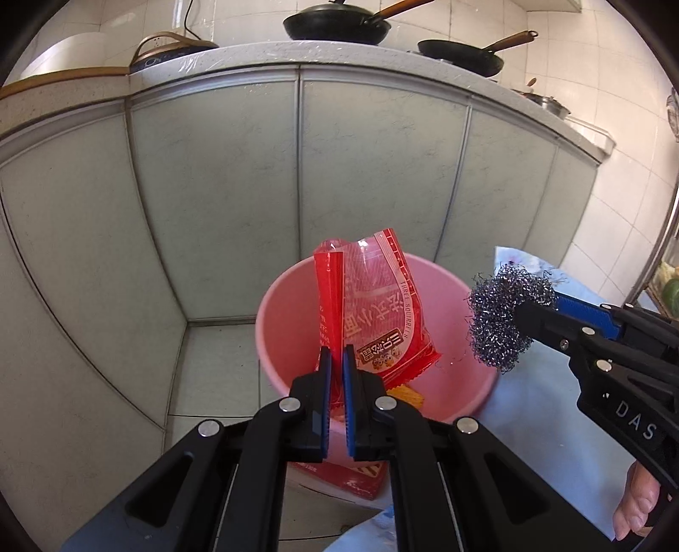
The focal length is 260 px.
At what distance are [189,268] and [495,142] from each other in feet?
2.892

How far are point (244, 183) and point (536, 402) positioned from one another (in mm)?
610

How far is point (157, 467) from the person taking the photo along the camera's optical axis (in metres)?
0.045

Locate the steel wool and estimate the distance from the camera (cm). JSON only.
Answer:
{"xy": [501, 319], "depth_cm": 13.1}

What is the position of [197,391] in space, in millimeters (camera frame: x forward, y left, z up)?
(613, 392, -285)

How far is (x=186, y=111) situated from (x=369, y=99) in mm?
376

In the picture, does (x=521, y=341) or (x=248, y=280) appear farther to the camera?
(x=248, y=280)

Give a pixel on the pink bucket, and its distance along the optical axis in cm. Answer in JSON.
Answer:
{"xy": [288, 306], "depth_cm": 27.6}

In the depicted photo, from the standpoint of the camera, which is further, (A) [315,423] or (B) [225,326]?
(B) [225,326]

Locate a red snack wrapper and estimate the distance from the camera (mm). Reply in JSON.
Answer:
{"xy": [374, 306], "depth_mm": 147}

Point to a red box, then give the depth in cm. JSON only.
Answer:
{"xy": [339, 480], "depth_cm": 30.3}

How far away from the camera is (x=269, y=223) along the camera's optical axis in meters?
0.589

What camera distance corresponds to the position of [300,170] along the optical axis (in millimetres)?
518

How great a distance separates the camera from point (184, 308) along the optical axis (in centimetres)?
70.7

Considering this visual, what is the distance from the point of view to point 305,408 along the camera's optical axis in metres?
0.080

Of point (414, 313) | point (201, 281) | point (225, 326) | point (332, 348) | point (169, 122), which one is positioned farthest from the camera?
point (225, 326)

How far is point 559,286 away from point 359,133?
476 millimetres

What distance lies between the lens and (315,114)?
1.447 ft

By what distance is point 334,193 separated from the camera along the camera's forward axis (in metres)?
0.568

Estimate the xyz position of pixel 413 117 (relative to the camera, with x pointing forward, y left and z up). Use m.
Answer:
(0.468, -0.167, 0.375)

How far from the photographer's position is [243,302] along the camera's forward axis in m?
0.734
